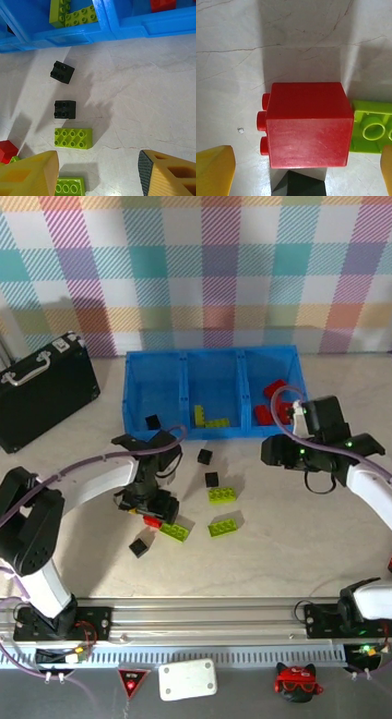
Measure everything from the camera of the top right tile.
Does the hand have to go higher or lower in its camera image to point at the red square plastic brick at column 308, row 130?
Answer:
Move up in the image.
